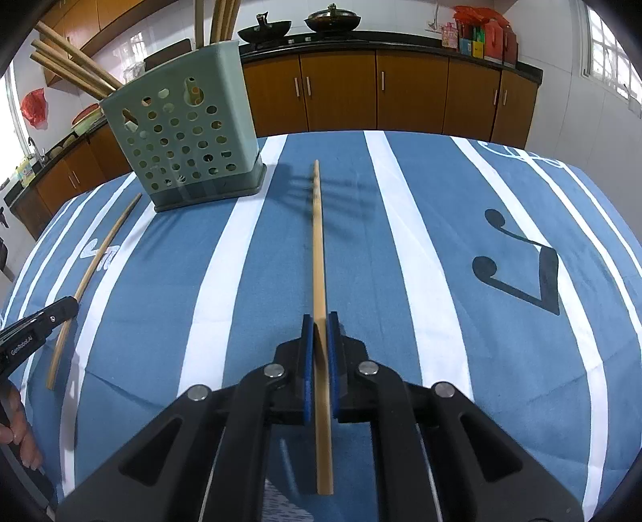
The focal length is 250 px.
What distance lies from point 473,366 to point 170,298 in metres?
0.20

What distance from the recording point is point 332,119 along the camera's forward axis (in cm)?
118.6

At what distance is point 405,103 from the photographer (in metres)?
1.10

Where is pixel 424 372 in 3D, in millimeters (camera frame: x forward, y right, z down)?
(110, 54, 57)

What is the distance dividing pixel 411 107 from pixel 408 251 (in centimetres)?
135.4

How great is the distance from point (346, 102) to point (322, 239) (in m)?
1.26

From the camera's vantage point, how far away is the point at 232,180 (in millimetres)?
211

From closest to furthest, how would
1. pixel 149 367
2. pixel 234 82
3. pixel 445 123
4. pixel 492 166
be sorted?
pixel 149 367, pixel 234 82, pixel 492 166, pixel 445 123

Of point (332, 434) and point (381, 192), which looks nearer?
point (332, 434)

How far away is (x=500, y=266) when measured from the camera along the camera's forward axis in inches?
5.73

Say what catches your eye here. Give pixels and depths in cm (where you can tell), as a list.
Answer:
- holder (180, 133): 16.5 cm
- dark countertop (401, 40)

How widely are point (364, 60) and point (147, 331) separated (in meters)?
1.36

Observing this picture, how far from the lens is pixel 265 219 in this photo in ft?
0.65

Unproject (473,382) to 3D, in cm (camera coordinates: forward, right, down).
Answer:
(10.1, 8.1, 6.4)

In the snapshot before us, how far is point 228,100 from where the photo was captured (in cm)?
15.0

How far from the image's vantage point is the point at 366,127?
122.2 cm

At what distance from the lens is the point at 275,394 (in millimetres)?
67

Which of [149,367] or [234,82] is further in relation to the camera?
[234,82]
